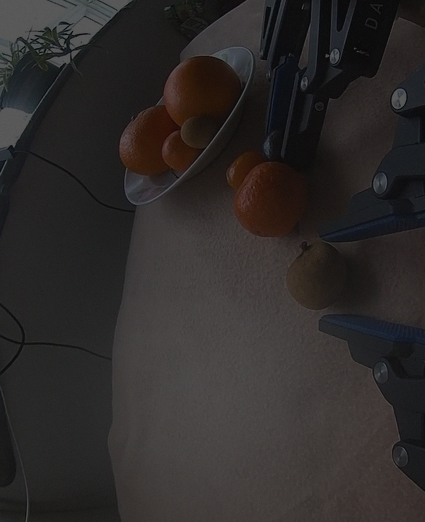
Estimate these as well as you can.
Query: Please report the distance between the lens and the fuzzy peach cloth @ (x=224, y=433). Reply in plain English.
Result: The fuzzy peach cloth @ (x=224, y=433) appears at a camera distance of 0.144 m.
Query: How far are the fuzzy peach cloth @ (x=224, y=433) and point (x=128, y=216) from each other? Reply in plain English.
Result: Measured in 3D, the distance from the fuzzy peach cloth @ (x=224, y=433) to point (x=128, y=216) is 0.394 m.
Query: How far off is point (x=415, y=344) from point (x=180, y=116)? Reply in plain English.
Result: In the real scene, point (x=180, y=116) and point (x=415, y=344) are separated by 0.209 m, point to point.
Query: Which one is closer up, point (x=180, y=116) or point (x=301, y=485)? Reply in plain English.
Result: Comparing point (x=180, y=116) and point (x=301, y=485), the smaller distance from the camera belongs to point (x=301, y=485).
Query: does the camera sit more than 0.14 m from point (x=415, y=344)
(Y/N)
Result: N
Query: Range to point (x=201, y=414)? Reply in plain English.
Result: The range from the camera to point (x=201, y=414) is 0.162 m.
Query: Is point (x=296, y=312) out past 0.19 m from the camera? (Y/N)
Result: N
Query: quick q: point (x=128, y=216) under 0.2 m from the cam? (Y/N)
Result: N
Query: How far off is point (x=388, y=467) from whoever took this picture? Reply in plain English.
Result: The estimated depth of point (x=388, y=467) from the camera is 0.075 m.
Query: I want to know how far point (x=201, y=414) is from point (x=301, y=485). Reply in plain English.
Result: The estimated distance from point (x=301, y=485) to point (x=201, y=414) is 0.079 m.
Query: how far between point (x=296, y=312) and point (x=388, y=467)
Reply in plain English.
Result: The direct distance between point (x=296, y=312) and point (x=388, y=467) works out to 0.087 m.
